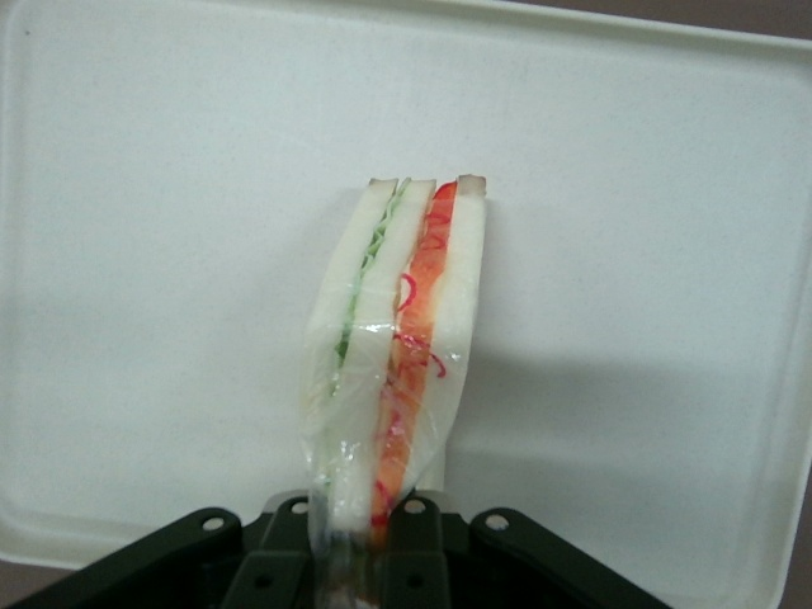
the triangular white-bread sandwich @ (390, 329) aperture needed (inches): 1.7
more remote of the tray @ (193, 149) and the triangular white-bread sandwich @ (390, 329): tray
